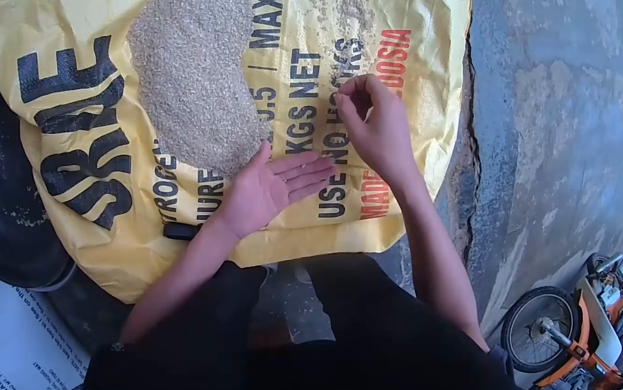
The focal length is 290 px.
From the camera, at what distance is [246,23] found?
31.6 cm

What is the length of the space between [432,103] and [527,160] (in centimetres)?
90.1

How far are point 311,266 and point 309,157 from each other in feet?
0.59

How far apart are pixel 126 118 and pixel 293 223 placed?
0.983 feet

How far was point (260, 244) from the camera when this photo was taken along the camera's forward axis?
1.512ft

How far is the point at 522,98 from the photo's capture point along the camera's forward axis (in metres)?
0.81

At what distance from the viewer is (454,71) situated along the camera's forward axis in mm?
372

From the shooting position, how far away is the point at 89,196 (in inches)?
11.69

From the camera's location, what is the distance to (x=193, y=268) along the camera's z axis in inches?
14.56

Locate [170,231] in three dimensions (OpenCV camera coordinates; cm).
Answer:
(-23.0, 6.3, 42.6)

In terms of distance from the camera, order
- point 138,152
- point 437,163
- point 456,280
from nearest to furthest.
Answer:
point 456,280 → point 138,152 → point 437,163

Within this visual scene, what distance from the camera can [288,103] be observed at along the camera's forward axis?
15.17 inches

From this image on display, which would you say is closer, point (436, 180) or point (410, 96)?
point (410, 96)

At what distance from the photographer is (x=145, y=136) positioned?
0.36 meters

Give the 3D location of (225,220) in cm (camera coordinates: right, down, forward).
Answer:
(-12.1, 3.7, 39.0)

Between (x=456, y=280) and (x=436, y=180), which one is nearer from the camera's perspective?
(x=456, y=280)

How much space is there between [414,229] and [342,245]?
0.15m

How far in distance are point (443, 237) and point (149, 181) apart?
43.1 centimetres

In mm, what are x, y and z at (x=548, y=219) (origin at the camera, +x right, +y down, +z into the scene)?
(1266, 170, 1132)

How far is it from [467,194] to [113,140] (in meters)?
0.77

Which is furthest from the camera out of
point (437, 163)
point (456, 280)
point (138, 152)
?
point (437, 163)

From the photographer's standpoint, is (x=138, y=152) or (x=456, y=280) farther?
(x=138, y=152)

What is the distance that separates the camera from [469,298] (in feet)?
1.09
